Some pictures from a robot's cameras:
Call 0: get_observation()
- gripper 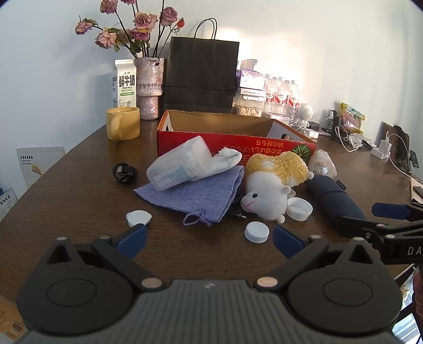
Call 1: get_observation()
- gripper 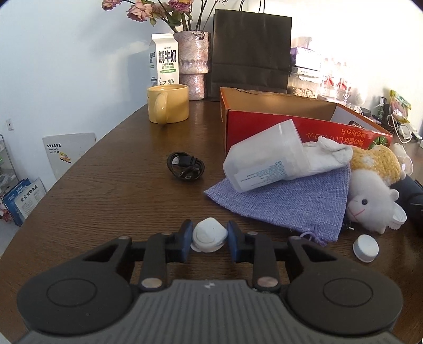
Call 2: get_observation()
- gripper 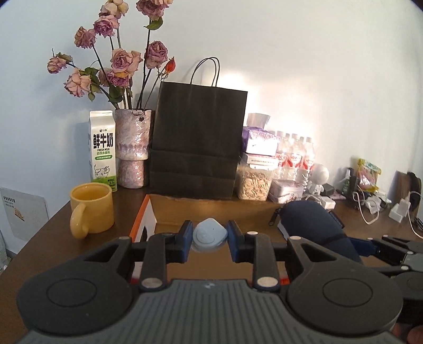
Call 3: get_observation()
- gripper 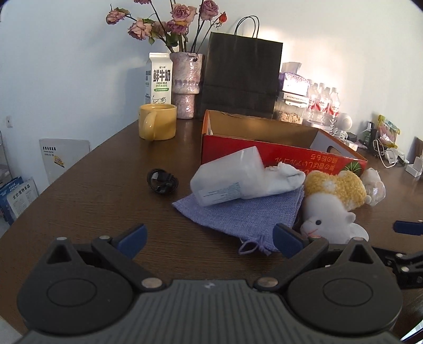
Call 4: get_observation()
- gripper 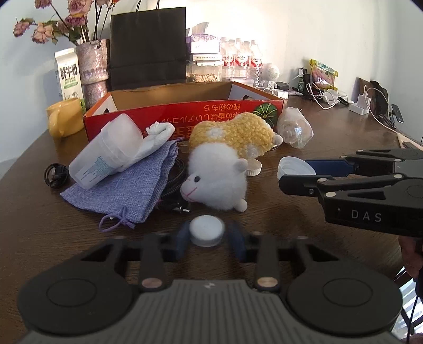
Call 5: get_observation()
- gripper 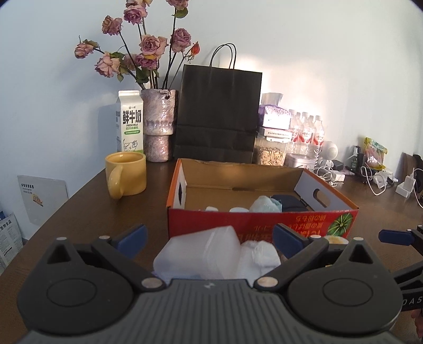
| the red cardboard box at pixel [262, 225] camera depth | 261 mm |
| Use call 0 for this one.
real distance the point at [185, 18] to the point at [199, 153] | 709 mm |
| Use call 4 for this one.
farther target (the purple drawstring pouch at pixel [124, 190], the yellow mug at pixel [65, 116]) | the yellow mug |
